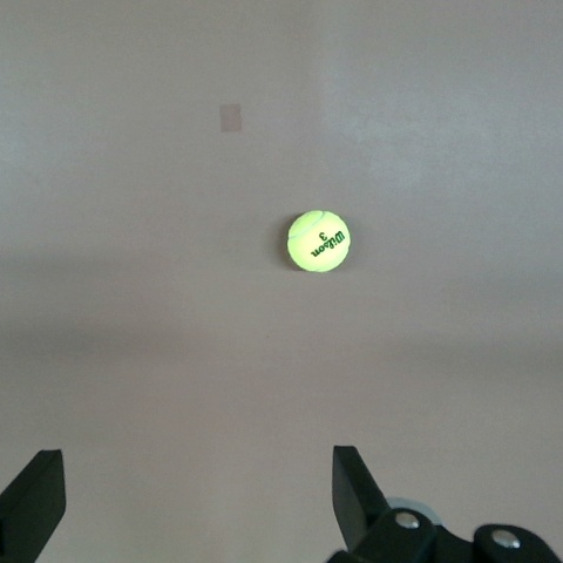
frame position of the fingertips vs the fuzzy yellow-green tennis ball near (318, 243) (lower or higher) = lower
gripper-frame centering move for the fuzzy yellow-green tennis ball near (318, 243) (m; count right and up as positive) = 0.103, 0.080
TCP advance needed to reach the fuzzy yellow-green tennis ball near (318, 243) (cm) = 32.6
